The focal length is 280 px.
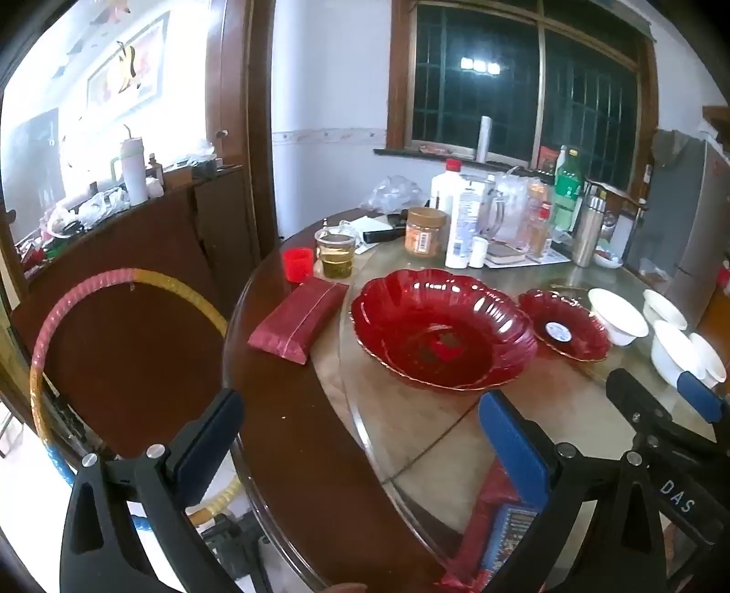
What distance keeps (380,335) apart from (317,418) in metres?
0.109

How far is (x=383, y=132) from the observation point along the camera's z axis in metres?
1.407

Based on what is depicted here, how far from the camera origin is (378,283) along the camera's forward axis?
1.067 feet

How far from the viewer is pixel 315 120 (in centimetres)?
144.0

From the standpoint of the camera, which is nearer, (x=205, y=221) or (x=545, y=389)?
(x=545, y=389)

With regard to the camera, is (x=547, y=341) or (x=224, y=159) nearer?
(x=547, y=341)

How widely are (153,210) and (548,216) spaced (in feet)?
3.878

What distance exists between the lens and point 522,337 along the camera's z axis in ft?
0.851

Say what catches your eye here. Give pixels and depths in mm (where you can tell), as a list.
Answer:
- hoop (114, 292)
- red packet (299, 316): 366 mm
- large red scalloped plate (440, 330): 325 mm
- smaller red plate (563, 326): 335 mm

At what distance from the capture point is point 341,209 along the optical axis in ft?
5.700

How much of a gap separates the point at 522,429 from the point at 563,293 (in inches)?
18.89

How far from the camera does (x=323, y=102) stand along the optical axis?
135.8 cm

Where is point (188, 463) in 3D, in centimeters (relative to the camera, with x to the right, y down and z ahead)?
(-5.1, 4.6, 6.1)

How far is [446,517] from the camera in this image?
17.9cm

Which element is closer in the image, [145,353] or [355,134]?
[145,353]

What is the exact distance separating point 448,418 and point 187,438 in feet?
0.822

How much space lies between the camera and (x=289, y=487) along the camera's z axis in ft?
0.660

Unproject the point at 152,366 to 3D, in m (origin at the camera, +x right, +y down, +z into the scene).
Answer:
(-0.714, 0.198, 0.746)
